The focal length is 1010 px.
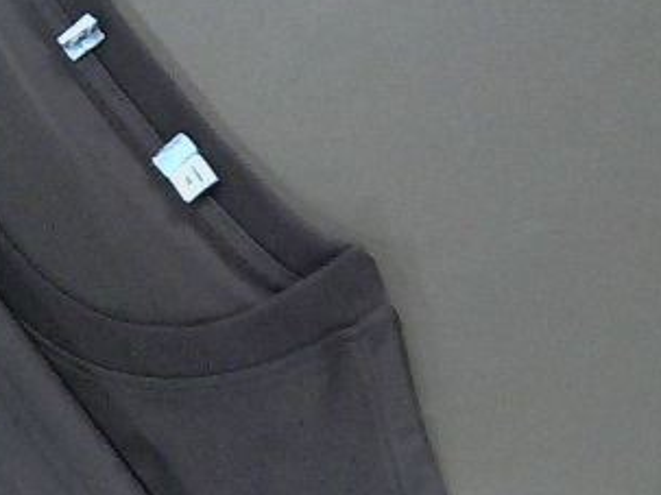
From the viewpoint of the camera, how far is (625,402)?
0.911ft

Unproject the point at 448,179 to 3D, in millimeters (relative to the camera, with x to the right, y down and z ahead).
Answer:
(33, -19, 287)

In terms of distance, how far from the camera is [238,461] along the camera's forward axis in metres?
0.310

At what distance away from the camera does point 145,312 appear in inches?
12.43

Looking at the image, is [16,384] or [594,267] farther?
[16,384]

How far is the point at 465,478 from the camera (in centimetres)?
29.2

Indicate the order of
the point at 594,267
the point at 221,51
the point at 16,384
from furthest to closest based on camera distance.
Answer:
the point at 16,384
the point at 221,51
the point at 594,267

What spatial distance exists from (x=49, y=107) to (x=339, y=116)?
9.6 centimetres

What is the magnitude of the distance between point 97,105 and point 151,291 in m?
0.061

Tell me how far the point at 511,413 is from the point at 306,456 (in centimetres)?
6.2

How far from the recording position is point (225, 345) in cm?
30.8

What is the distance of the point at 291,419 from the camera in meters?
0.304

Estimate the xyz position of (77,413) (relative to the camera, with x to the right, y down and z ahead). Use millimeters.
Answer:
(-83, 54, 325)

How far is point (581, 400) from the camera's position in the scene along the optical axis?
0.281 meters

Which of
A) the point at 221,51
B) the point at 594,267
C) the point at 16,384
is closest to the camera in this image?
the point at 594,267

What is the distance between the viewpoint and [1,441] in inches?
13.17

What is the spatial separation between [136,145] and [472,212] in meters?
0.105

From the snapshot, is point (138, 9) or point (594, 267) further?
point (138, 9)

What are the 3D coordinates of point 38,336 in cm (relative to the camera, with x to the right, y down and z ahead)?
(-9.7, 3.0, 32.7)

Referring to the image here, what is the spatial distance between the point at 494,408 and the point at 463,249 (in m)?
0.046

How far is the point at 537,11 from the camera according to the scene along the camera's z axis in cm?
27.6

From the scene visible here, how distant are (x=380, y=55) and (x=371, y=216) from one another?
0.150 feet
